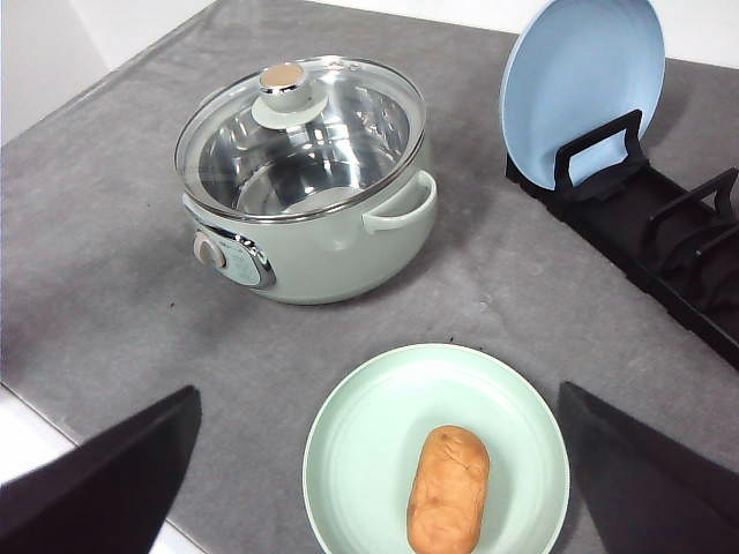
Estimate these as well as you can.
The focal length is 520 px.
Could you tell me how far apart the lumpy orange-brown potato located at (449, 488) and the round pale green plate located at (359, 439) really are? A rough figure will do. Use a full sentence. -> The vector from the lumpy orange-brown potato to the round pale green plate has a length of 10 centimetres.
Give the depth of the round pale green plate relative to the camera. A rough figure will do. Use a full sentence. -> From where the picture was taken, the round pale green plate is about 43 centimetres away.
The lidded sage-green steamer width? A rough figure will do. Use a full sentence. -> Measured across, the lidded sage-green steamer comes to 21 centimetres.
